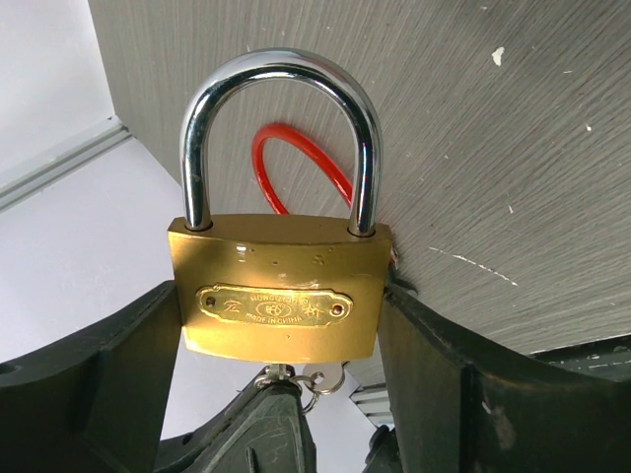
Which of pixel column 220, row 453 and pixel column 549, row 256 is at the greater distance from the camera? pixel column 549, row 256
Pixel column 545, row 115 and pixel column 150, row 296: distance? ~23.6 centimeters
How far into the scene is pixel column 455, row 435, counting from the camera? ~8.4 centimeters
